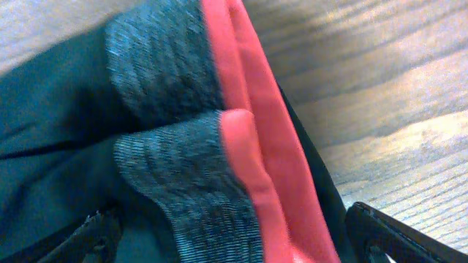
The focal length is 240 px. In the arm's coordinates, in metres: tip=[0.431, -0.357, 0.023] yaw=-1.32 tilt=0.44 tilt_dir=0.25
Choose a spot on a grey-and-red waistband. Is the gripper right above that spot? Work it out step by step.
Grey-and-red waistband: pixel (183, 168)
Spot straight below the gripper: (234, 215)
Error right in the picture ≈ -0.018 m
Error up in the picture ≈ 0.021 m
Picture right, in the arm's axes = (cos(yaw), sin(yaw)) = (cos(-1.32), sin(-1.32)) = (0.248, -0.969)
Picture up, in the arm's axes = (-sin(yaw), cos(yaw)) = (0.969, 0.248)
Move = error right · picture right + error up · picture up = -0.018 · (0.248, -0.969) + 0.021 · (0.969, 0.248) = (0.016, 0.023) m
Target = tip + move = (0.431, -0.357) + (0.016, 0.023) = (0.447, -0.334) m
Distance to move = √(0.016² + 0.023²) = 0.028 m
Lined up (within 0.02 m)? 0.028 ≥ 0.02, so no
